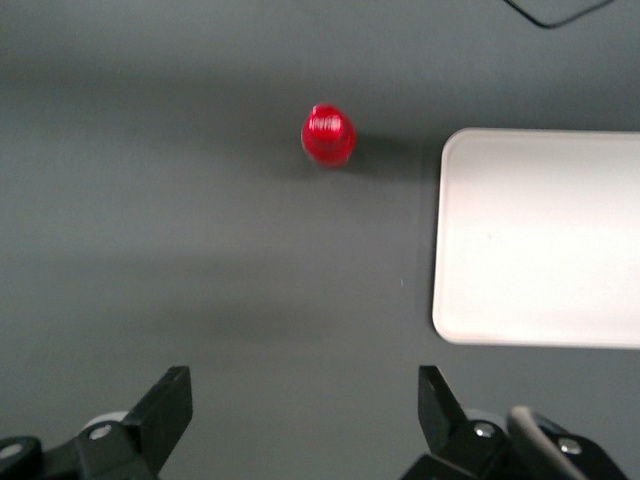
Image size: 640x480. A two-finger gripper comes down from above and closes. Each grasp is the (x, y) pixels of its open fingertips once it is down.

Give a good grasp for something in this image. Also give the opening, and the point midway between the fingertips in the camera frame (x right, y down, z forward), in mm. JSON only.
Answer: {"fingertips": [[291, 140], [358, 130]], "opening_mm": 58, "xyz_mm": [0, -90, 330]}

